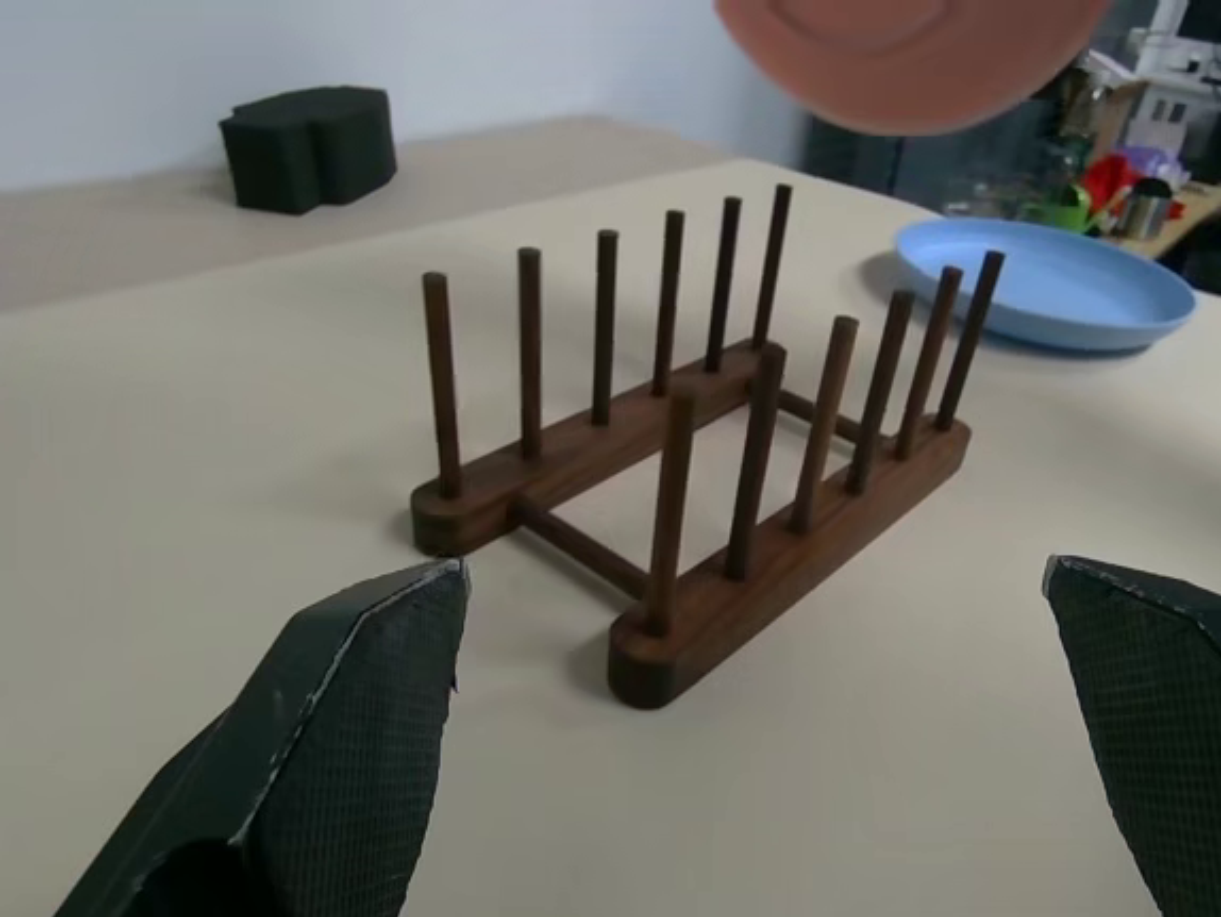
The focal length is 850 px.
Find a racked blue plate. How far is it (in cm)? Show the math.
Position in the image: (1098, 288)
Edge pixels: (900, 254), (1187, 318)
Apparent size = sqrt((1187 - 900)**2 + (318 - 254)**2) = 294 px
Real size ~ 18.0 cm
Depth = focal length * real size / apparent size = 850 * 18.0 / 294 = 52.0 cm
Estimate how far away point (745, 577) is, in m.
0.267
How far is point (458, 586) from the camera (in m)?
0.099
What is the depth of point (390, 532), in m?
0.288
